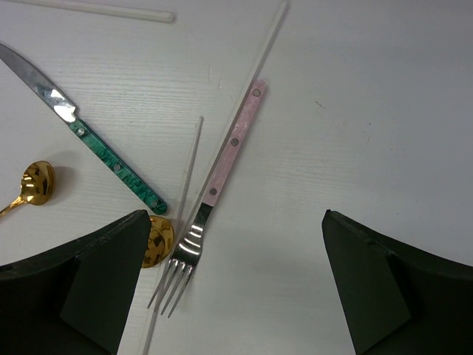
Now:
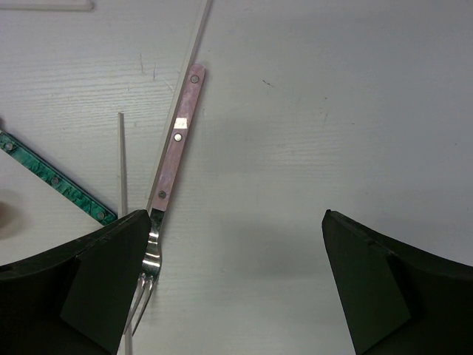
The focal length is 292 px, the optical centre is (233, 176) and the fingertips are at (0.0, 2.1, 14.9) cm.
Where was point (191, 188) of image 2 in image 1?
[240, 189]
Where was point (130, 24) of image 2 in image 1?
[204, 38]
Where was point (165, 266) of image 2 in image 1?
[203, 258]
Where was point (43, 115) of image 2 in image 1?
[114, 107]
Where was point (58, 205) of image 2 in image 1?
[115, 190]
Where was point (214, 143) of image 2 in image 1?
[266, 151]
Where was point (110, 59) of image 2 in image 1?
[181, 66]
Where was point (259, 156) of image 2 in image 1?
[303, 168]
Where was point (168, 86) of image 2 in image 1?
[230, 96]
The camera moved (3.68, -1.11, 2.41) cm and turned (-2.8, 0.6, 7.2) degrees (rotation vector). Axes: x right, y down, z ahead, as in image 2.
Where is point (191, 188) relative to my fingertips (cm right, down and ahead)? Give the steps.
Same point in image 1: (240, 189)
Lens distortion: small
Without the rotation = (240, 189) rotated by (2.8, -0.6, -7.2) degrees = (238, 174)
Disparity in x = 238 - 191 = 47 px
Pixels from centre = 238 - 233 = 5 px
Depth = (focal length * move right - pixels from centre * move ahead) / disparity = (292 * 3.68 - 5 * 2.41) / 47 = (1074.56 - 12.05) / 47 = 1062.51 / 47 = 22.6 cm
Right of the camera = (x - centre x) * depth / focal length = (191 - 233) * 22.6 / 292 = -3.3 cm
Down from the camera = (y - centre y) * depth / focal length = (188 - 176) * 22.6 / 292 = 0.9 cm
Offset = (right, down, depth) - fingertips = (-3.3, 0.9, 22.6) - (0.0, 2.1, 14.9) = (-3.3, -1.2, 7.7) cm
Is that point where the fingertips would close? no
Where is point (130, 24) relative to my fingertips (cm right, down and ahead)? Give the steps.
Same point in image 1: (204, 38)
Lens distortion: small
Without the rotation = (204, 38) rotated by (2.8, -0.6, -7.2) degrees = (182, 25)
Disparity in x = 182 - 130 = 52 px
Pixels from centre = 182 - 233 = -51 px
Depth = (focal length * move right - pixels from centre * move ahead) / disparity = (292 * 3.68 - (-51) * 2.41) / 52 = (1074.56 - (-122.91)) / 52 = 1197.47 / 52 = 23.0 cm
Right of the camera ≈ -8.2 cm
Down from the camera ≈ -12.2 cm
Offset = (right, down, depth) - fingertips = (-8.2, -12.2, 23.0) - (0.0, 2.1, 14.9) = (-8.2, -14.3, 8.1) cm
Is that point where the fingertips would close? no
